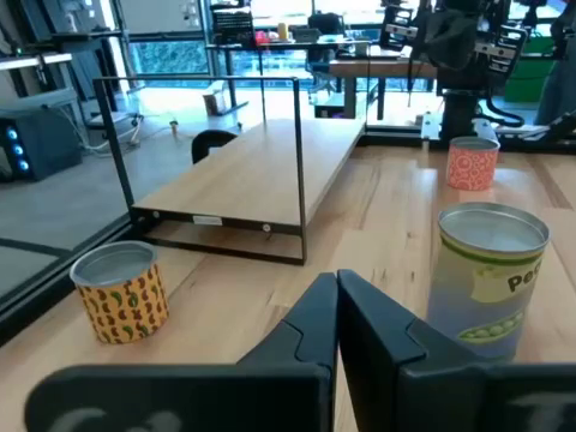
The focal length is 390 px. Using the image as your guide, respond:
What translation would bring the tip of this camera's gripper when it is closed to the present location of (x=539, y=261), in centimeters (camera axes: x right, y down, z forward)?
(13.4, 0.6, 11.3)

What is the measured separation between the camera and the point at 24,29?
12.017 feet

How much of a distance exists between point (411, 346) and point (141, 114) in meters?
4.365

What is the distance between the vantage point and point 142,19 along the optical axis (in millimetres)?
4372

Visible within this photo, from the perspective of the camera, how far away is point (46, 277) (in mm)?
376

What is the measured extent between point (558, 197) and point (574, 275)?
18.9cm

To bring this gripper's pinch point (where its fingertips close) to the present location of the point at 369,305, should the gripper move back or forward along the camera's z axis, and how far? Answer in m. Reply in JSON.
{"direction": "back", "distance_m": 0.028}

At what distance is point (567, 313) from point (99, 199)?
274.9cm

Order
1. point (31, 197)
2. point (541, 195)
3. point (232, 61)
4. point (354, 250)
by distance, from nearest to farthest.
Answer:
1. point (354, 250)
2. point (541, 195)
3. point (31, 197)
4. point (232, 61)

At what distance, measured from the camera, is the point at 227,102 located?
4.312 meters

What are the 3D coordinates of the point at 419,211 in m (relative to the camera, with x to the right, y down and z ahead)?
(0.165, -0.005, 0.485)

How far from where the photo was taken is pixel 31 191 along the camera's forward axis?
110.76 inches

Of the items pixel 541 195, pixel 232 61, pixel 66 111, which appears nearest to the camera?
pixel 541 195

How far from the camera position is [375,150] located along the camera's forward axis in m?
0.705

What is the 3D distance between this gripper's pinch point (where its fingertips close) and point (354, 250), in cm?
31.4

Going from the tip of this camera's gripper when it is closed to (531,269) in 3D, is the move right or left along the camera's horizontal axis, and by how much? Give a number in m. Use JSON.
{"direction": "right", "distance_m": 0.128}

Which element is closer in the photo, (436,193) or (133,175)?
(436,193)

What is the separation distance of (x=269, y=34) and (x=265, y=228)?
3.942m

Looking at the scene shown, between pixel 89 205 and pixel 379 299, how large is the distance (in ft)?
9.137

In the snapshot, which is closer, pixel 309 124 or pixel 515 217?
pixel 515 217

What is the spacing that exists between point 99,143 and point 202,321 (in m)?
3.792

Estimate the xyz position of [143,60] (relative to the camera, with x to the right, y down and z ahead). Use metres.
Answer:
(-1.686, -1.814, 4.577)

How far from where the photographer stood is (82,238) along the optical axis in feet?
7.033

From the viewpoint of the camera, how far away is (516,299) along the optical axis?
0.229 meters

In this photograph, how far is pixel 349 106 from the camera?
2.014 metres

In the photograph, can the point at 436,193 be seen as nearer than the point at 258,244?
No

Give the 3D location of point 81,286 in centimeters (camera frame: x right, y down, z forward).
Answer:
(-15.4, 5.2, 29.2)
